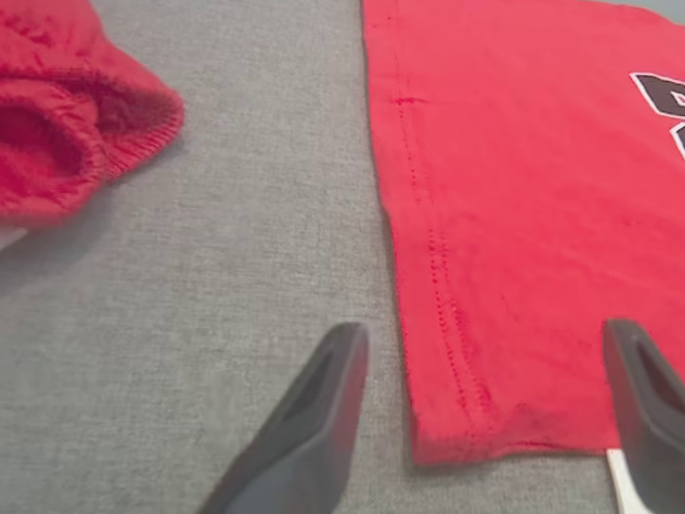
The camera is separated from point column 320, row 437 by 8.1 cm.
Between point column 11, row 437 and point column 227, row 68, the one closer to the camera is point column 11, row 437.
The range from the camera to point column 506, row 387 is 15.0 cm.
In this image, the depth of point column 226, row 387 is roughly 15.8 cm.
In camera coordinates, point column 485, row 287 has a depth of 17.9 cm.
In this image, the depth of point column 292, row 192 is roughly 20.5 cm.
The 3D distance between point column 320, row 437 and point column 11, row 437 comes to 9.8 cm.
